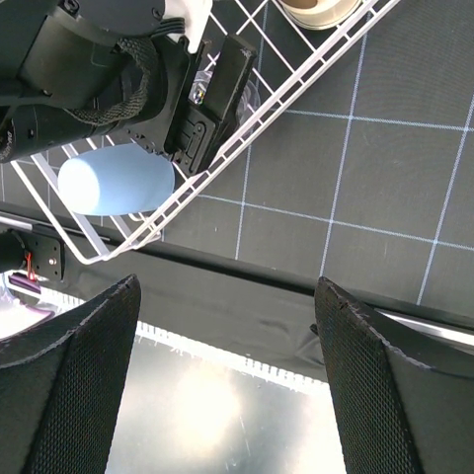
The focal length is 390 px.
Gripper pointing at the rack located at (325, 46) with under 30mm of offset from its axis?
no
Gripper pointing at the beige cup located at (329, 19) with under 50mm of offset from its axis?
no
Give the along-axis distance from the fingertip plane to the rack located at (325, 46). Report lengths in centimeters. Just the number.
20.9
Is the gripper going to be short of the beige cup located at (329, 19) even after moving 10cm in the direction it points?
yes
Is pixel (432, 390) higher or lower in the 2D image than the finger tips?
lower
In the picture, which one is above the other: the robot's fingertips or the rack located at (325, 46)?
the rack located at (325, 46)
